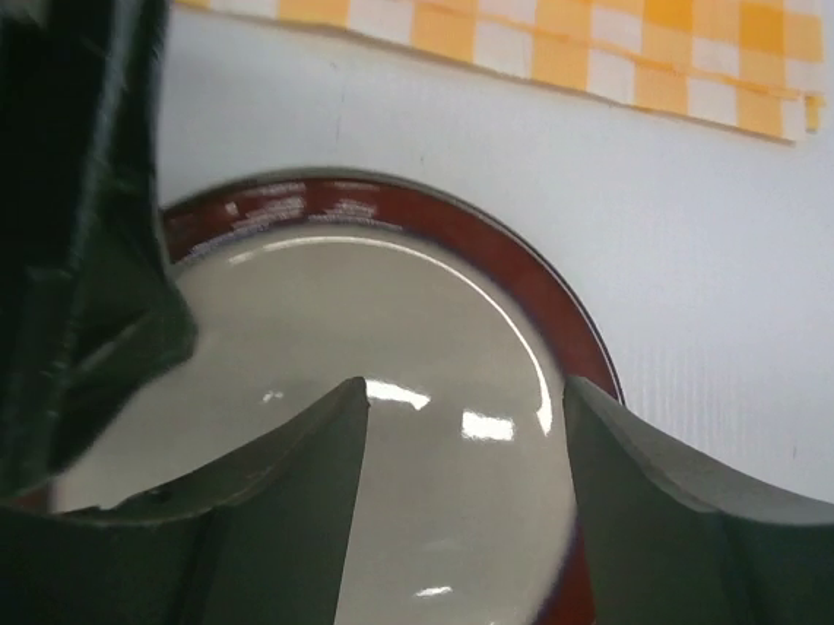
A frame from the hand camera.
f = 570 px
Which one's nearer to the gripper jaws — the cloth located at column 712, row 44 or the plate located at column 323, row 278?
plate
